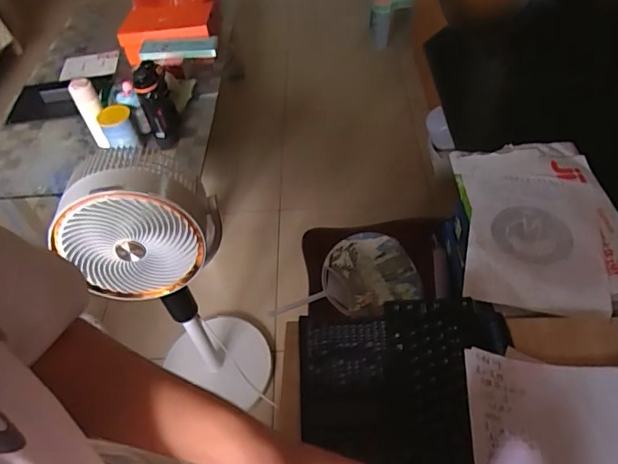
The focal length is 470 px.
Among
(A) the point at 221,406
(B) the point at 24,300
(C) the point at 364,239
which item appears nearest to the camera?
(B) the point at 24,300

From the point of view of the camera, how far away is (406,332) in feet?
2.184

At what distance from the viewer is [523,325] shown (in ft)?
2.289

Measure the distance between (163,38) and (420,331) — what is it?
1.691m

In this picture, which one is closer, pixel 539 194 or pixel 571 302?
pixel 571 302

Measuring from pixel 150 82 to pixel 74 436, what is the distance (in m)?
1.407

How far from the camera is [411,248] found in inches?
41.54

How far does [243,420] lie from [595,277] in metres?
0.635

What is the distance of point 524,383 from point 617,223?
36.9 cm

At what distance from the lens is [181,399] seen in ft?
1.085

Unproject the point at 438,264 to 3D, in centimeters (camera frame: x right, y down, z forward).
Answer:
(27.2, 6.8, 99.3)

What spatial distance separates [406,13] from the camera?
2480 mm

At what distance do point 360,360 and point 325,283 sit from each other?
0.362m

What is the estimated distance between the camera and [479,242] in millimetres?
801

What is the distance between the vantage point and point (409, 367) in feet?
2.099

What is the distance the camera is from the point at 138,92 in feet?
4.806

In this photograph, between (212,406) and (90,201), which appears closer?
(212,406)

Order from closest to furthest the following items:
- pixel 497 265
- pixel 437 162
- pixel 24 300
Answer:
1. pixel 24 300
2. pixel 497 265
3. pixel 437 162

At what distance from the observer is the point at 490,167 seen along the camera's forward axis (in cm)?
89.8

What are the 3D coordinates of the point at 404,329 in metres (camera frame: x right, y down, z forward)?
(0.134, 0.136, 0.669)

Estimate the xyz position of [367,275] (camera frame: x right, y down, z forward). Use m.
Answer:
(0.125, 0.092, 1.017)

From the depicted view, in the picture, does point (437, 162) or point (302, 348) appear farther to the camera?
point (437, 162)

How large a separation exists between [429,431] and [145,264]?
0.609 meters
